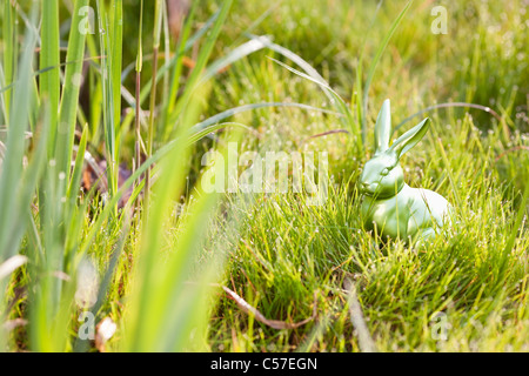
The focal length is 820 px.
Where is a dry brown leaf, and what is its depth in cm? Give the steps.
Position in the image: (266, 320)
Edge pixels: (222, 288), (312, 320)
Size in pixels = sqrt((312 - 222)^2 + (320 - 288)^2) = 96 px
Actual size: about 6.5 cm
Depth = focal length * actual size / size in pixels = 820 * 6.5 / 96 = 55.5 cm
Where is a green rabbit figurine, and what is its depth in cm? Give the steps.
Position in the image: (393, 188)
Edge pixels: (382, 105), (410, 236)
Size in pixels = sqrt((410 - 382)^2 + (236 - 105)^2) = 134 px
Actual size: about 10.0 cm
Depth = focal length * actual size / size in pixels = 820 * 10.0 / 134 = 61.2 cm
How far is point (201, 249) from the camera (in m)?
0.613
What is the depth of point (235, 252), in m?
0.613
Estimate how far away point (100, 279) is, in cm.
57.3
